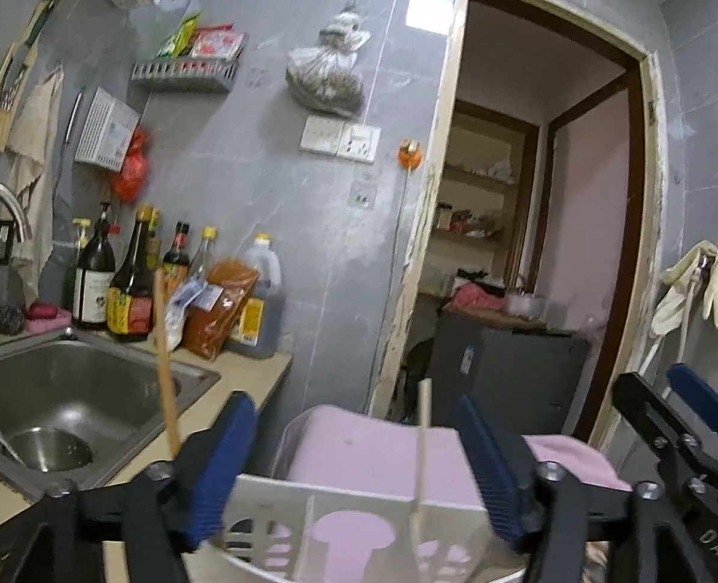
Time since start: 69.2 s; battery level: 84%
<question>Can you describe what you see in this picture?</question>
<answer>I see a kitchen corner with a sink, bottles of sauce on a counter, grey tiled walls and a doorway leading to another room, with black and blue gripper parts in front of a white slotted container.</answer>
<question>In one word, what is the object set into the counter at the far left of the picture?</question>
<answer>Sink</answer>
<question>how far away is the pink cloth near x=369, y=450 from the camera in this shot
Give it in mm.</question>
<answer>approx. 442mm</answer>
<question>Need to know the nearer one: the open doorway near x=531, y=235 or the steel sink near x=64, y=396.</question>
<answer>the steel sink</answer>
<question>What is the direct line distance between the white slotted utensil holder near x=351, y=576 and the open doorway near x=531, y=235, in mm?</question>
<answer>approx. 2112mm</answer>
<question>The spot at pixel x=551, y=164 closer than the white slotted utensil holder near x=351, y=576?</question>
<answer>no</answer>
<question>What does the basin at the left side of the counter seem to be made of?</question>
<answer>Stainless steel</answer>
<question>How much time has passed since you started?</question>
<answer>69.2 seconds have passed since I started.</answer>
